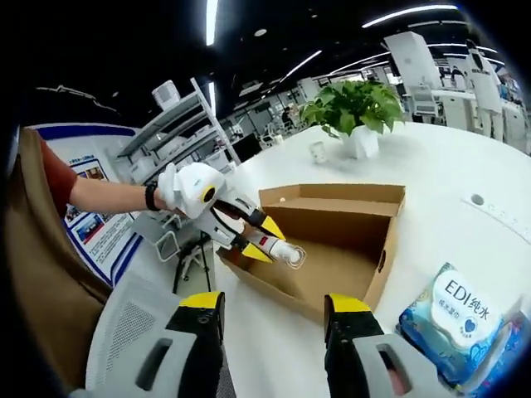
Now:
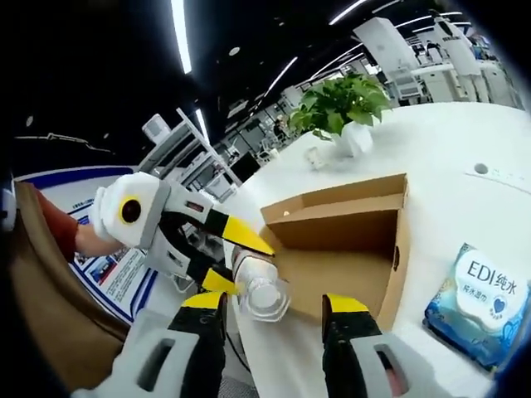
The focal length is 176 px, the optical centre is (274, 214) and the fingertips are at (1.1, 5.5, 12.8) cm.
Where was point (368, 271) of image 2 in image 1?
[351, 268]
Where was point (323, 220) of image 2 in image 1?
[318, 212]
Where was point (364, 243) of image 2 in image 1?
[352, 241]
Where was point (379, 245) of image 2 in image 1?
[366, 245]
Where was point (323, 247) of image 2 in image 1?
[312, 237]
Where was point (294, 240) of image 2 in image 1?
[286, 225]
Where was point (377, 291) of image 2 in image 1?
[357, 288]
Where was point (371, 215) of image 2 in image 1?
[364, 217]
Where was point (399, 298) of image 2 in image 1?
[378, 299]
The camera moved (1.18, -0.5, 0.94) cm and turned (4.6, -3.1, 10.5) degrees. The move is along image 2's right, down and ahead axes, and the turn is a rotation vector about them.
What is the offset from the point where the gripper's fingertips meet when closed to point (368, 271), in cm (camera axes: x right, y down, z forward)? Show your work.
In image 1: (351, 268)
Lens distortion: too large to triangulate
Estimated depth ≈ 24.1 cm
Right of the camera ≈ 15.0 cm
Down from the camera ≈ 9.2 cm
Offset = (right, down, depth) - fingertips = (15.0, 9.2, 24.1) - (1.1, 5.5, 12.8) = (13.9, 3.7, 11.3) cm
Between the fingers? no
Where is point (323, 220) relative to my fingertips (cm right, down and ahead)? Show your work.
In image 1: (318, 212)
Lens distortion: small
Corrected for the turn = (318, 212) rotated by (-4.6, 3.1, -10.5) degrees = (328, 217)
Parallax in x = 328 - 323 = 5 px, too small to triangulate
Estimated depth ≈ 28.7 cm
Right of the camera ≈ 8.2 cm
Down from the camera ≈ 1.0 cm
Offset = (right, down, depth) - fingertips = (8.2, 1.0, 28.7) - (1.1, 5.5, 12.8) = (7.1, -4.5, 15.9) cm
Between the fingers? no
